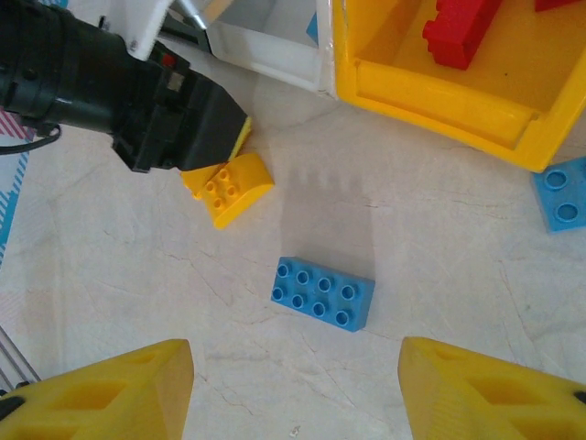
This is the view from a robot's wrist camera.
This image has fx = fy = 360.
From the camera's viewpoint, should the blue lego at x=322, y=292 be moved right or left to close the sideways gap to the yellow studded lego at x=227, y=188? left
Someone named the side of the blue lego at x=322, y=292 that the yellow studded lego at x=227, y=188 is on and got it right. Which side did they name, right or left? left
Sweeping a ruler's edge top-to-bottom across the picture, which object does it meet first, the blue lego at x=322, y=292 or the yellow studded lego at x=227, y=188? the yellow studded lego
